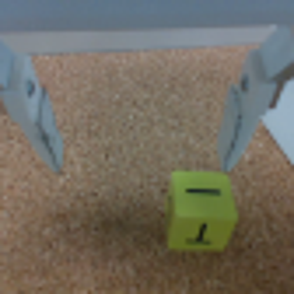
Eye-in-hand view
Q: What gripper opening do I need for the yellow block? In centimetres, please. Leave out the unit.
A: 3.7
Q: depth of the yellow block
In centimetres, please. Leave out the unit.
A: 20.2
